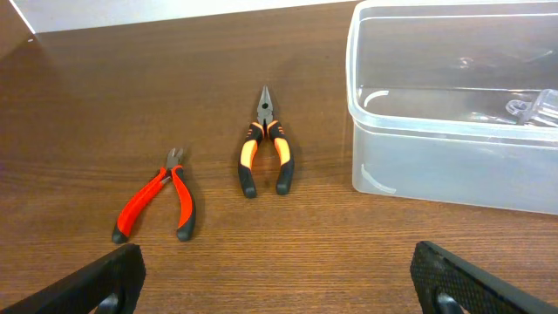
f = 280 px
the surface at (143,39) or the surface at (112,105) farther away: The surface at (143,39).
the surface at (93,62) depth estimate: 485 mm.
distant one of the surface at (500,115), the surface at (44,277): The surface at (500,115).
